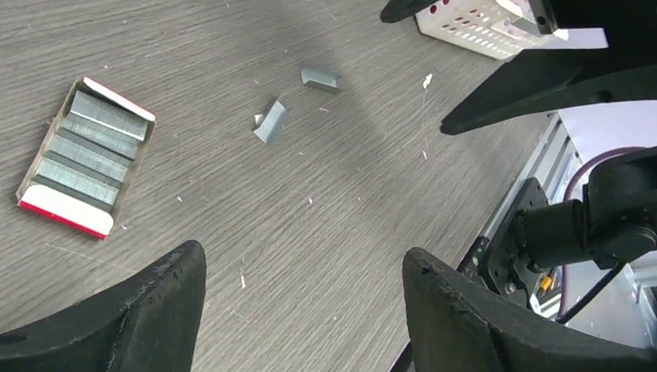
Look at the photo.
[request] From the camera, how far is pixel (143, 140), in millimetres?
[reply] 237 millimetres
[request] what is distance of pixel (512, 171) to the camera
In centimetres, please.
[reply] 56.1 centimetres
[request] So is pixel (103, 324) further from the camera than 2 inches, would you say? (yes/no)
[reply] yes
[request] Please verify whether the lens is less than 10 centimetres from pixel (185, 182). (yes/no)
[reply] no
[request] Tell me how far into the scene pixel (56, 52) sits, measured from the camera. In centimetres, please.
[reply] 22.4 centimetres
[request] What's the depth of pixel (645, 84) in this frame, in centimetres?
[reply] 22.8 centimetres
